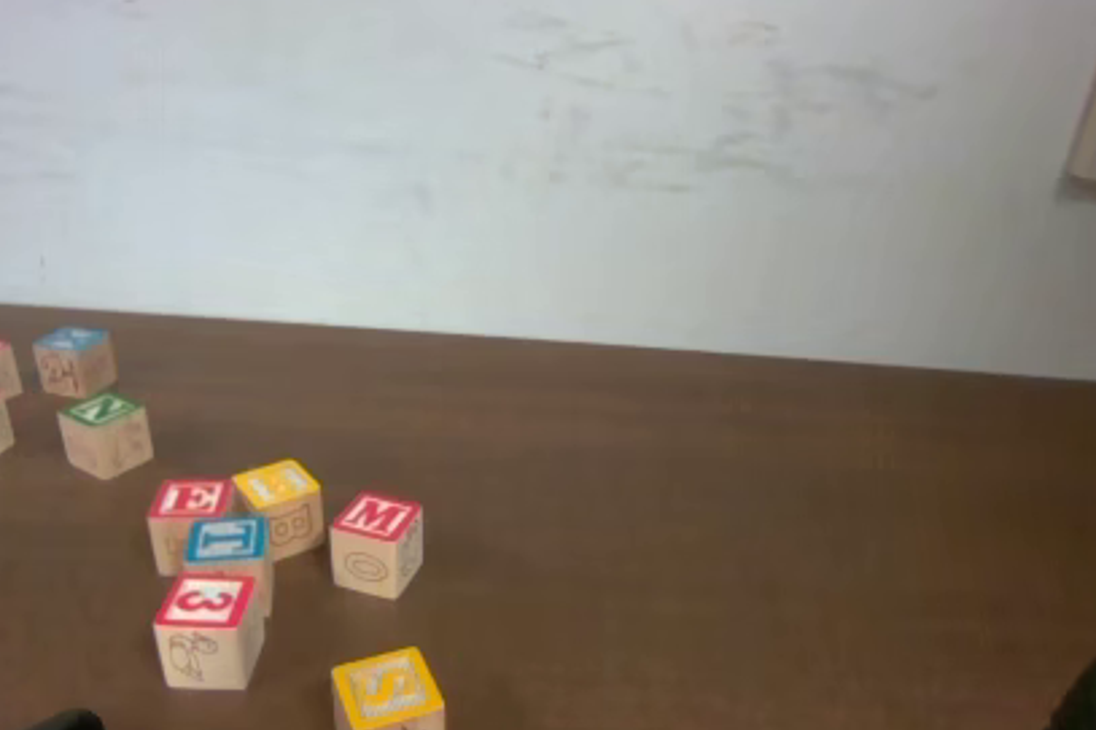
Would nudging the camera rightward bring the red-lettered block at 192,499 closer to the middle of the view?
no
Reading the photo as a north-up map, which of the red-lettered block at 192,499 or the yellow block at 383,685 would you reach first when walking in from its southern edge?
the yellow block
